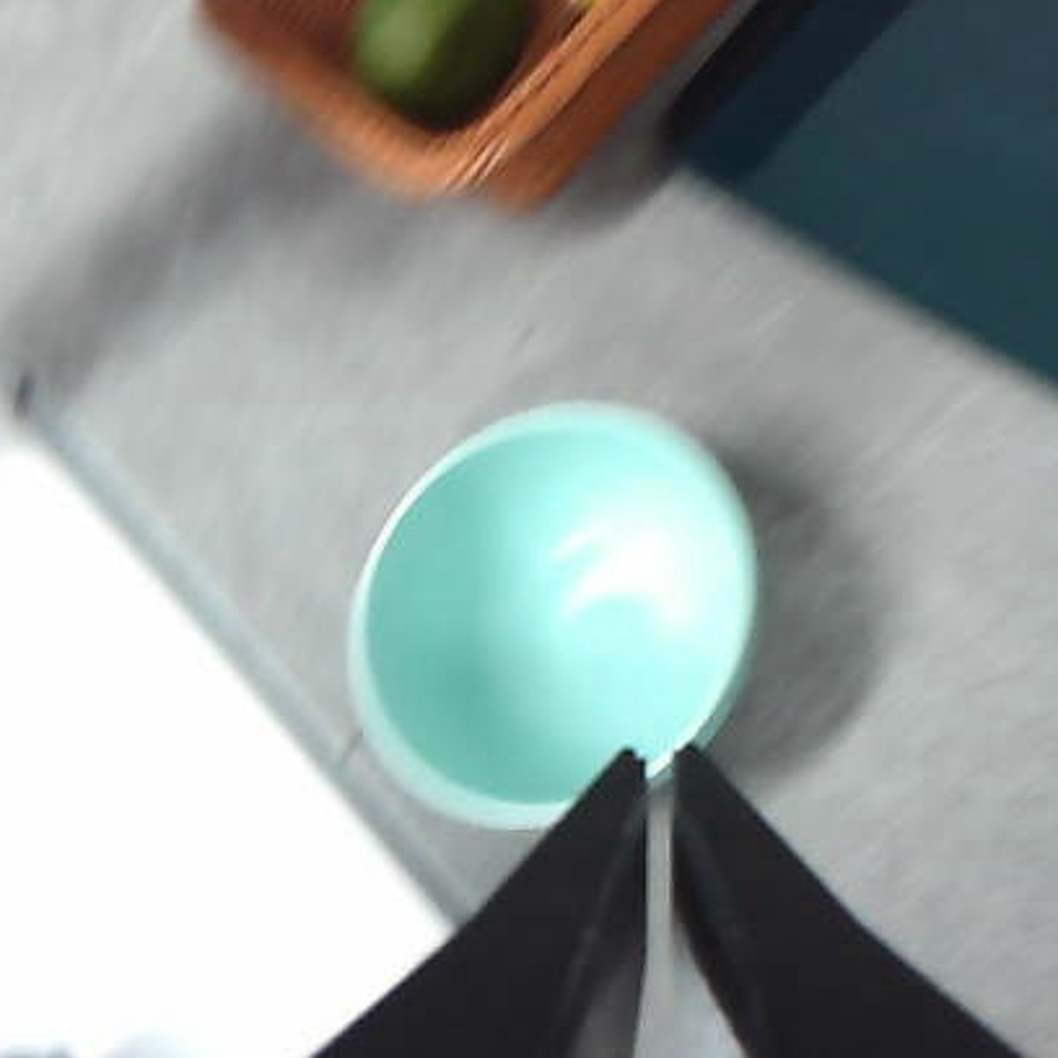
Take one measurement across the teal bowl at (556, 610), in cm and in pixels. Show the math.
True size ≈ 12.1 cm
Edge pixels: (355, 698), (748, 520)
Size in pixels = √((748 - 355)² + (698 - 520)²) = 431 px
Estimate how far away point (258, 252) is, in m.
0.497
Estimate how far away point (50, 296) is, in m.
0.530
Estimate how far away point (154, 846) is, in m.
0.399
